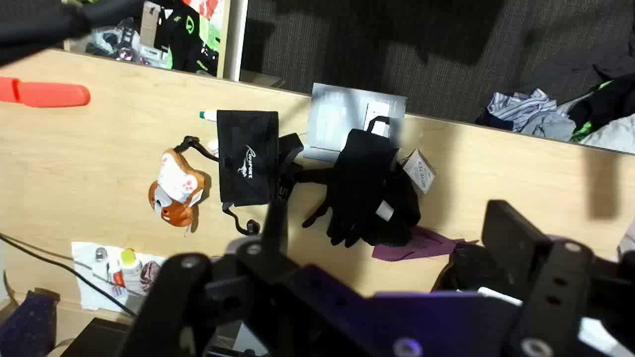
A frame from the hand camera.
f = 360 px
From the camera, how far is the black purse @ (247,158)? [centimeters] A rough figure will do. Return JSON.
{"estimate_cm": 62}
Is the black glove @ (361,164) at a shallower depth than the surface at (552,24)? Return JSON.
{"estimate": true}
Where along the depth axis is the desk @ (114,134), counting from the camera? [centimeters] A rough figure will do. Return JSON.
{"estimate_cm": 67}
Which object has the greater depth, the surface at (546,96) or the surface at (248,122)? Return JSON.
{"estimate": "surface at (546,96)"}
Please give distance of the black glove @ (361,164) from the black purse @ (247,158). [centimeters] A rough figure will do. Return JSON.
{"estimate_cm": 19}
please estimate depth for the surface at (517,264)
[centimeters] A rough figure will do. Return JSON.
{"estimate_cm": 13}
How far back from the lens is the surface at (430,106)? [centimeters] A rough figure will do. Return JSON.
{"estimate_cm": 136}
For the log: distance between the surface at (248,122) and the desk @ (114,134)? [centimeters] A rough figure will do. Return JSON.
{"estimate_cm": 26}
